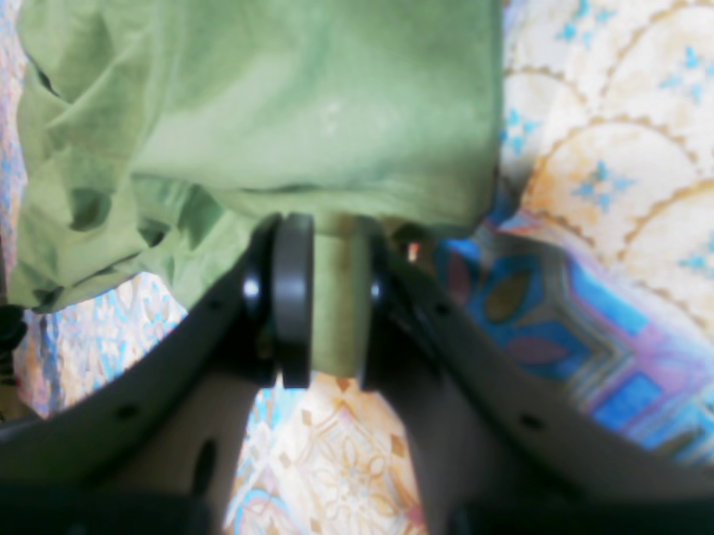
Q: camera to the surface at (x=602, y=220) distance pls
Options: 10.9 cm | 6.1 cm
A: 10.9 cm
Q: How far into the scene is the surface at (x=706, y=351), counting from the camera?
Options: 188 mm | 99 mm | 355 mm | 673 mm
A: 99 mm
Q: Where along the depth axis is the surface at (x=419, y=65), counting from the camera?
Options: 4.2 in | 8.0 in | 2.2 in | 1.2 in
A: 4.2 in
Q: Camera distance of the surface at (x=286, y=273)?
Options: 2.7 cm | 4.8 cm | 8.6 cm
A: 8.6 cm
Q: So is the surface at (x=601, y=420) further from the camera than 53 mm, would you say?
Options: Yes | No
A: Yes
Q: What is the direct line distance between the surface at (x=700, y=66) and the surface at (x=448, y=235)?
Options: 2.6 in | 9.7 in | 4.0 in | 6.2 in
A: 2.6 in
